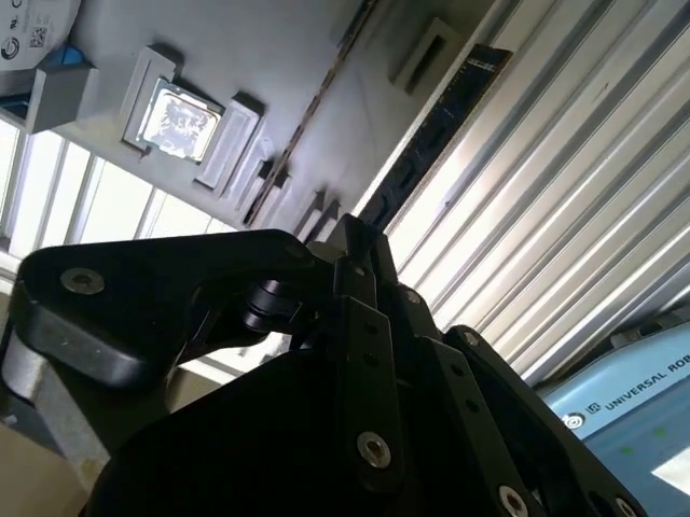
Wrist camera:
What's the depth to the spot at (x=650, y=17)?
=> Looks like 215mm.
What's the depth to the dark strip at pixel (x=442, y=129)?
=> Looks like 141mm.
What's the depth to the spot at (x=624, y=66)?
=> Looks like 226mm.
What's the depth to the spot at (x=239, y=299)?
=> Looks like 103mm.
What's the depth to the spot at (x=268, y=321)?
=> Looks like 106mm.
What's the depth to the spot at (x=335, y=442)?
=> Looks like 61mm.
